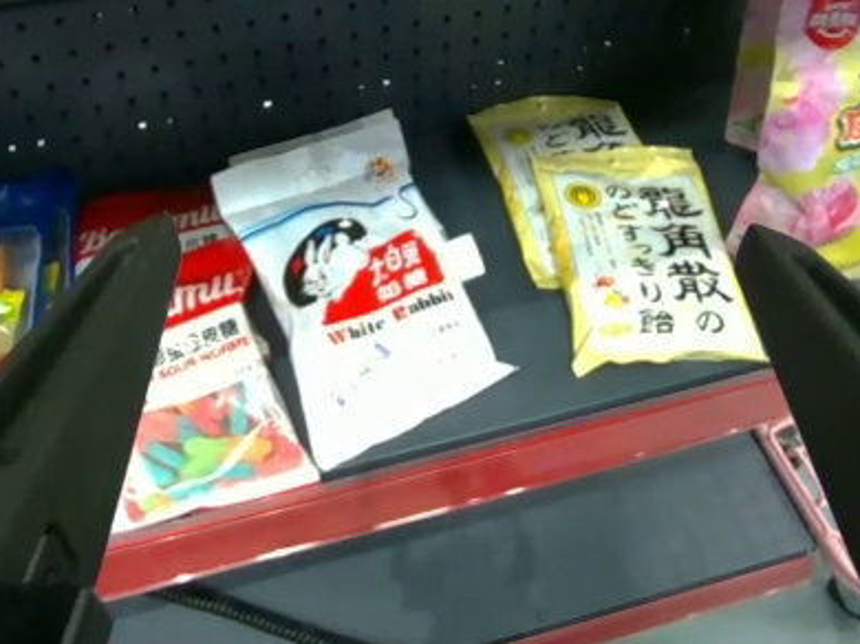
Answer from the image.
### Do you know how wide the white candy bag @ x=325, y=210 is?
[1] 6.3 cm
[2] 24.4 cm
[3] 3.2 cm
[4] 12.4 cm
4

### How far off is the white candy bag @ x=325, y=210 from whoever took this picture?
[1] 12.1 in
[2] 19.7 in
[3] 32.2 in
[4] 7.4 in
2

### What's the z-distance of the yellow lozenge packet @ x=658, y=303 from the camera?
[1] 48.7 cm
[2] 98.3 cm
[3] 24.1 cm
1

